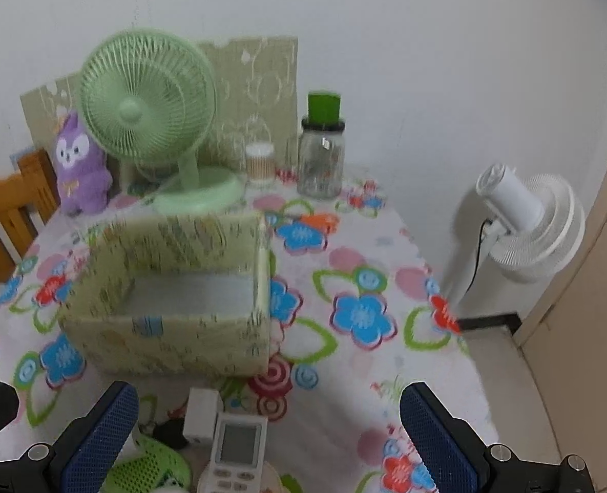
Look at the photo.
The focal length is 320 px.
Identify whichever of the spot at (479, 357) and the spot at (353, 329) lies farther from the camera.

the spot at (479, 357)

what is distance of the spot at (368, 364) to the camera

about 31.6cm

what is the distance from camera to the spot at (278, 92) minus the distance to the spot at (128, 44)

about 27.7cm

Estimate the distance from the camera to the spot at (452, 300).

about 81.1cm

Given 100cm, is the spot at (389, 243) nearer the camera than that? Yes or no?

yes

